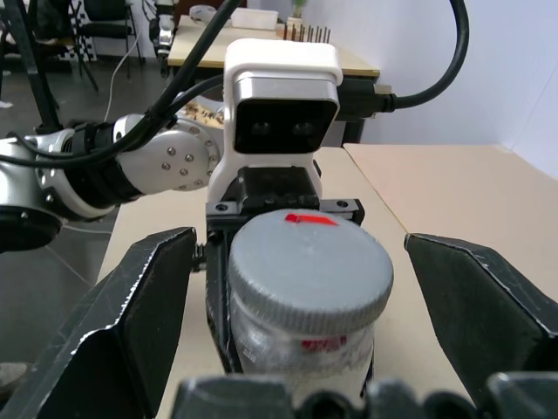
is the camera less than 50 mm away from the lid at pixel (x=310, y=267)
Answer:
Nope
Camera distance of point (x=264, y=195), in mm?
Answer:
Around 152 mm
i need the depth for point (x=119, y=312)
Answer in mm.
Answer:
Around 59 mm
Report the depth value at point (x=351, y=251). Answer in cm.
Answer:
Around 10.1 cm
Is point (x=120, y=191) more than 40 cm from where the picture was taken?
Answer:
Nope
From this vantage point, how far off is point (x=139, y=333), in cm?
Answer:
Around 6.2 cm
